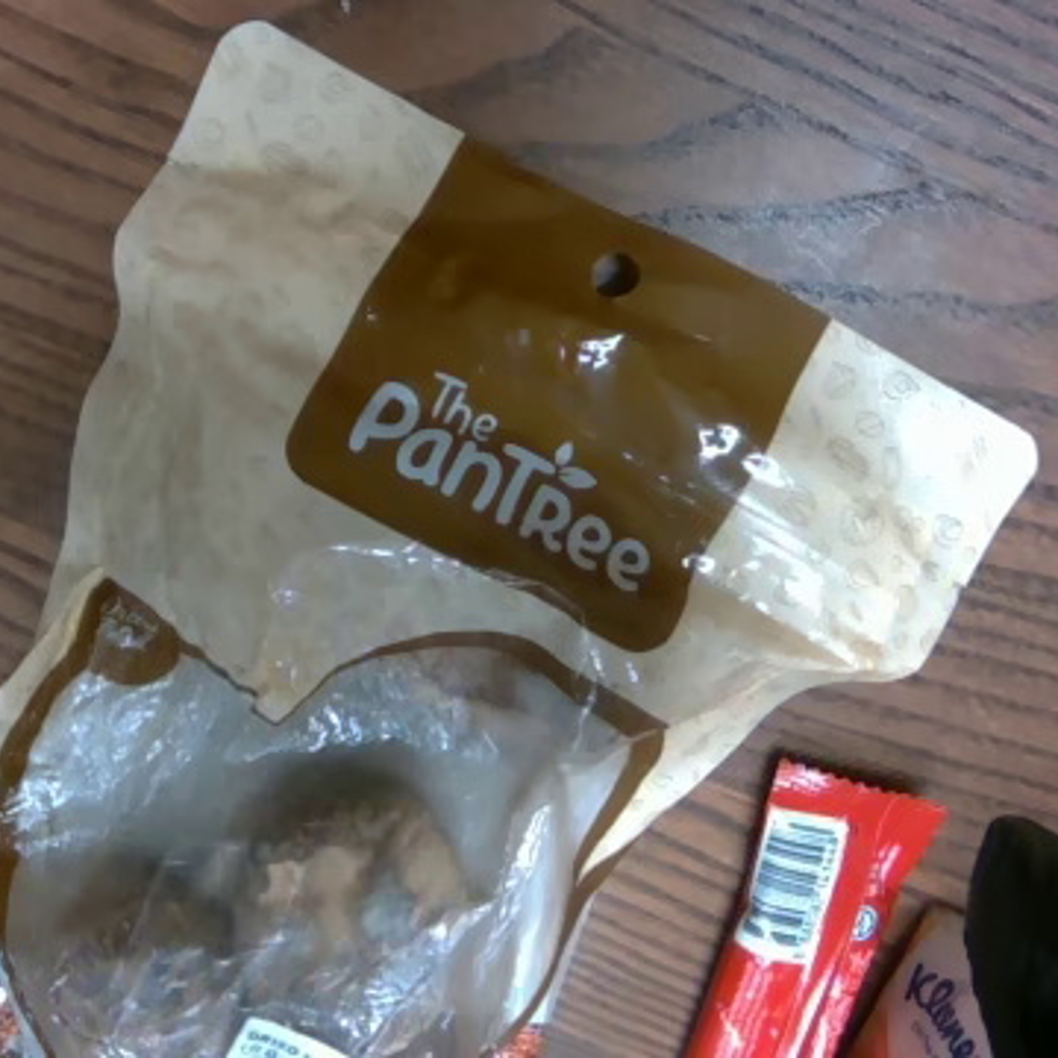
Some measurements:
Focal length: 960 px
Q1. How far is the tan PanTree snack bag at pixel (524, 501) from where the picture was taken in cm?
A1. 15.4 cm.

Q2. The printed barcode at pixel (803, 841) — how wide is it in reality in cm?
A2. 1.5 cm.

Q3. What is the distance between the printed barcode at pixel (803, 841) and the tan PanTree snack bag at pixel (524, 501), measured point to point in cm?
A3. 9.5 cm.

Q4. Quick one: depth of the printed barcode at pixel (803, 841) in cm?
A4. 18.9 cm.

